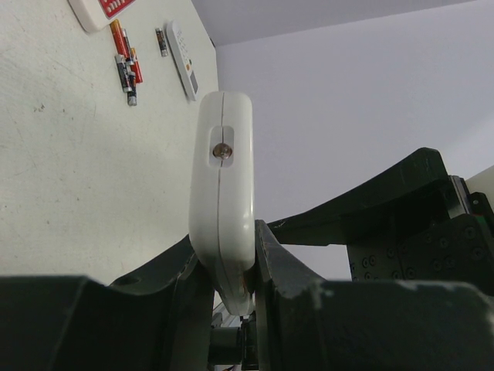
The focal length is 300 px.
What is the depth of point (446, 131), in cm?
79.2
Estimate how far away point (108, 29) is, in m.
0.350
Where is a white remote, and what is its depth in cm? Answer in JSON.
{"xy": [221, 178], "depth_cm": 7.9}
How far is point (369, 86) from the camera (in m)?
0.844
